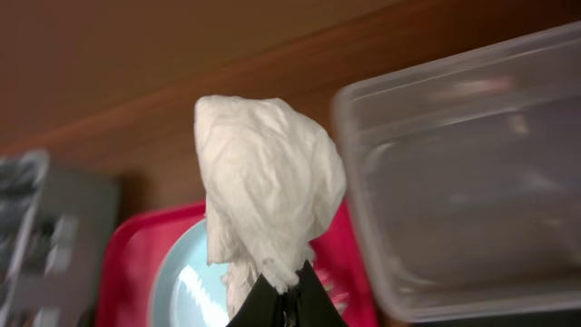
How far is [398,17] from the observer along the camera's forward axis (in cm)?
39.0

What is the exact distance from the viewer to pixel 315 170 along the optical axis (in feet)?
0.29

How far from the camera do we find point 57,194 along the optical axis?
0.32m

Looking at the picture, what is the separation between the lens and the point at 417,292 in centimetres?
26.4

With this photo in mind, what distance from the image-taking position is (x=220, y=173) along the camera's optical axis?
0.08 meters

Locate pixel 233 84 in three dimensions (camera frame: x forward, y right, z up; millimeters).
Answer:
(423, -77, 112)

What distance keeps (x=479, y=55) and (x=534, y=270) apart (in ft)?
0.62

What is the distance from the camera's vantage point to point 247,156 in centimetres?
8.2

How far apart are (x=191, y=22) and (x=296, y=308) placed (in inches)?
15.11

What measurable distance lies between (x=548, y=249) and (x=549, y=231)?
0.02 m

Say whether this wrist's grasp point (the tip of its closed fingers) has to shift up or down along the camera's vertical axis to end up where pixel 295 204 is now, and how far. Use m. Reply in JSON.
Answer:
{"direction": "up", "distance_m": 0.023}

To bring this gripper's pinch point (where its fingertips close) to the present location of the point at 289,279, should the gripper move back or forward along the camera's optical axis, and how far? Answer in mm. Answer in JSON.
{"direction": "back", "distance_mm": 23}

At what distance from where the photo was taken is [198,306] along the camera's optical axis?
31.1 cm

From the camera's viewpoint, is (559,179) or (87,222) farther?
(87,222)

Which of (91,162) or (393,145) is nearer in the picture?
(393,145)

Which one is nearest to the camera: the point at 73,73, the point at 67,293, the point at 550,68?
the point at 550,68

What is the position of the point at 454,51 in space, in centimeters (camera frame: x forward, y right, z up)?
(35.2, 20.1, 13.4)

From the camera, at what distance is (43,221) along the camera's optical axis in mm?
305

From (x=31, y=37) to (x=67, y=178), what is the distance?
17.5cm

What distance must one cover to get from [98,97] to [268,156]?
47.6 cm

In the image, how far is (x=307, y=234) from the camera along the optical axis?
0.08 meters

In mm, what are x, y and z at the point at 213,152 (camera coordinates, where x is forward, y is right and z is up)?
(87, -22, 3)

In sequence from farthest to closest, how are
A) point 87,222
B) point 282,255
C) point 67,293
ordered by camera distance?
1. point 87,222
2. point 67,293
3. point 282,255

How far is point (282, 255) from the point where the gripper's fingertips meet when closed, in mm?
24

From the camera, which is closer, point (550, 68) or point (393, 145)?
point (550, 68)

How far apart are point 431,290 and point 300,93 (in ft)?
0.87

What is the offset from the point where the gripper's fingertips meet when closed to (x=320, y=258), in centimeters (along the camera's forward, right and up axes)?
(19.9, 3.3, -6.1)
